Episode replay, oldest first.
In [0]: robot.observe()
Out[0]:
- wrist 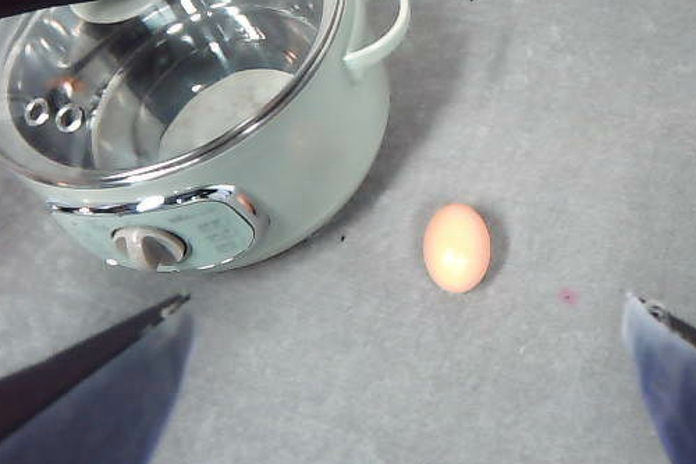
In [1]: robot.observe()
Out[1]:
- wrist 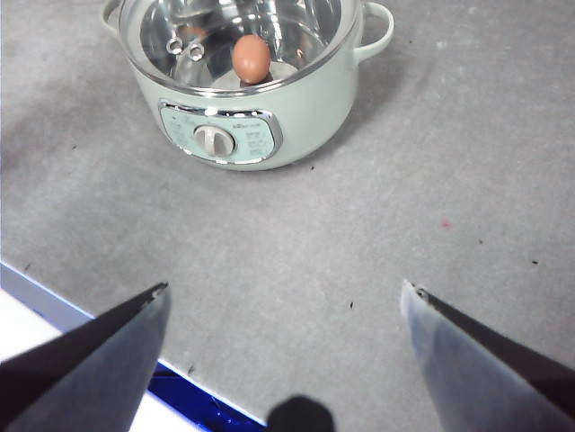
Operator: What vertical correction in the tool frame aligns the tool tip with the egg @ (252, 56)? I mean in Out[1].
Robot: Jog 2.9 inches up.
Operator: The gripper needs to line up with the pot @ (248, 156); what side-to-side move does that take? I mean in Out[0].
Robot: Best guess: 3.7 inches left.
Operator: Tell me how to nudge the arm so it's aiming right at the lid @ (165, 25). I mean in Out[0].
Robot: Jog 7.3 inches left and 0.7 inches up.
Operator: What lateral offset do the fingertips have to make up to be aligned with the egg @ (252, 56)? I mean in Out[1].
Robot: Maybe 1.7 inches left.
